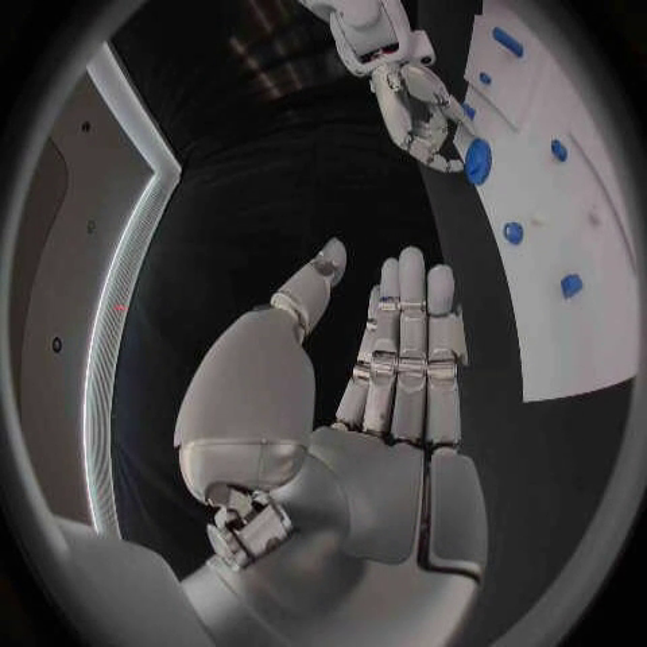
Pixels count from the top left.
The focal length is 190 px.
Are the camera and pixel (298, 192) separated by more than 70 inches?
no

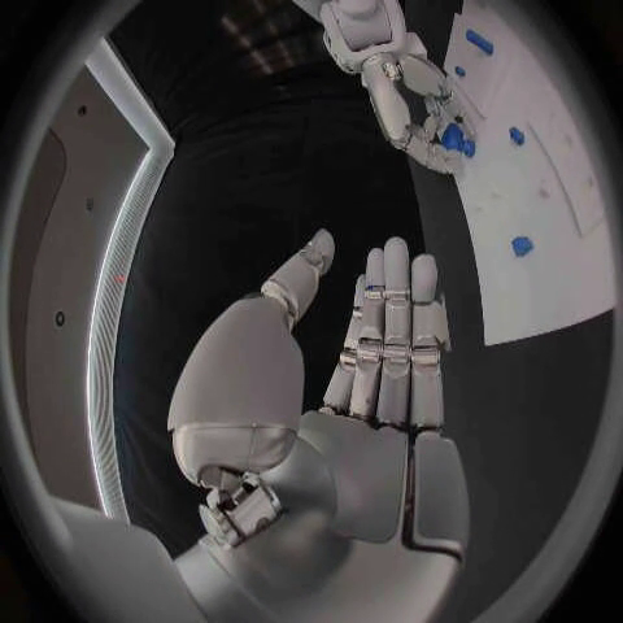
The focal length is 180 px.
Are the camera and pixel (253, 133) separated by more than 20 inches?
yes

